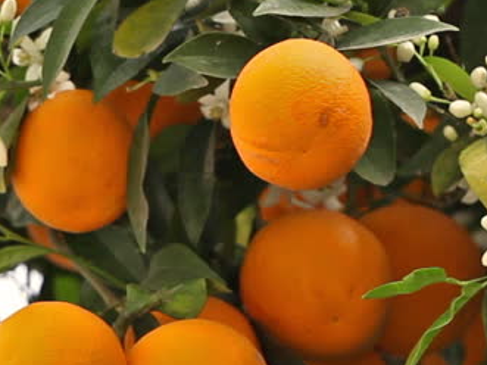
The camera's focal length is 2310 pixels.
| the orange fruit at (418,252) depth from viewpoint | 1158 mm |
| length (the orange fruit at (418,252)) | 74 mm |
